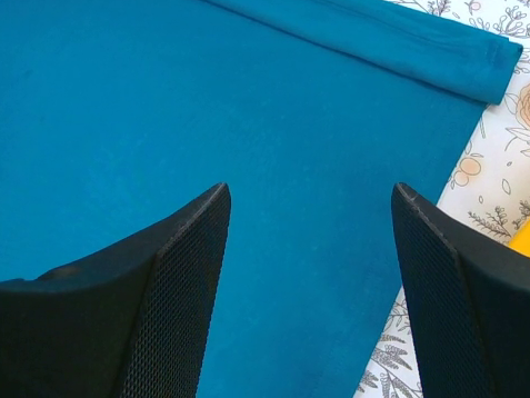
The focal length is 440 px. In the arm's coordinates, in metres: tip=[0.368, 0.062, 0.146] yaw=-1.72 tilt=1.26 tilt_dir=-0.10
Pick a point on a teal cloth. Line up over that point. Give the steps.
Teal cloth: pixel (147, 65)
Spot straight below the gripper: (342, 246)
Error right in the picture ≈ -0.150 m
Error up in the picture ≈ 0.139 m
Picture right, in the arm's axes = (cos(yaw), sin(yaw)) = (cos(-1.72), sin(-1.72)) = (-0.149, -0.989)
Picture up, in the arm's axes = (-sin(yaw), cos(yaw)) = (0.989, -0.149)
Move = error right * picture right + error up * picture up = -0.150 * (-0.149, -0.989) + 0.139 * (0.989, -0.149) = (0.160, 0.128) m
New position = tip + move = (0.368, 0.062) + (0.160, 0.128) = (0.528, 0.190) m
Length of the move = sqrt(0.160^2 + 0.128^2) = 0.205 m
Lined up already (within 0.02 m)? 0.205 >= 0.02, so no
